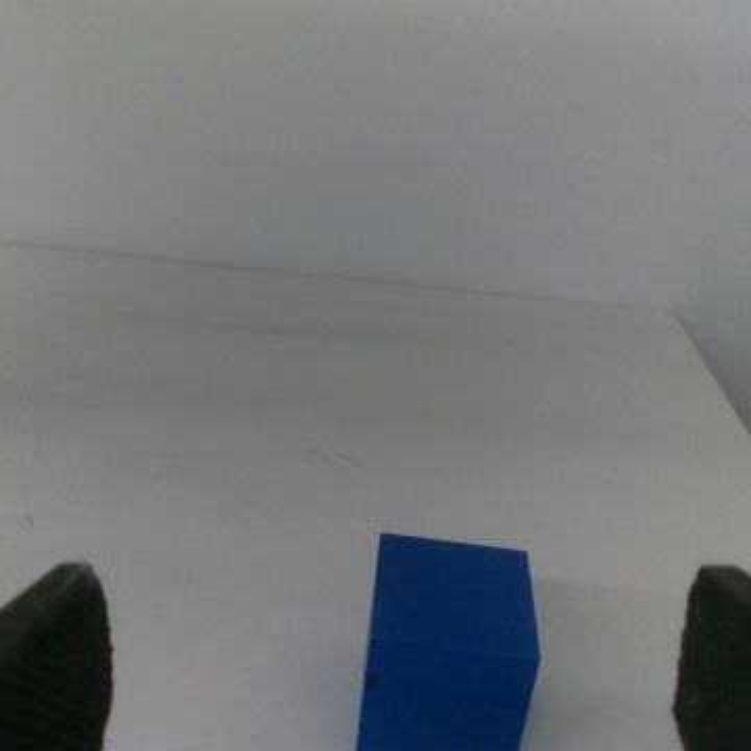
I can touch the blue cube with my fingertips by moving 2.4 centimetres to the right, 8.8 centimetres down and 12.1 centimetres forward.
